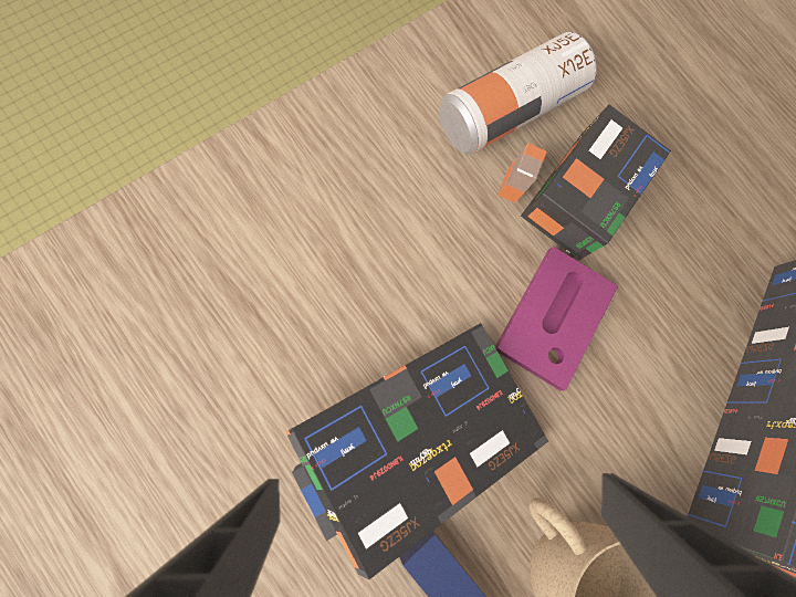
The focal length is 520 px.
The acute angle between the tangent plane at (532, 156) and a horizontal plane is 0°.
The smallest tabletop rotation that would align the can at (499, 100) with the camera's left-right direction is 32°.
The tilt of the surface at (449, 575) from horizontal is 0°.
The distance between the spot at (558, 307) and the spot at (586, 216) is 8 cm.
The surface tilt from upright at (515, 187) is 0°.
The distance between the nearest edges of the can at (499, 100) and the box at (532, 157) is 2 cm.
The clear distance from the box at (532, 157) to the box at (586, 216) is 1 cm.
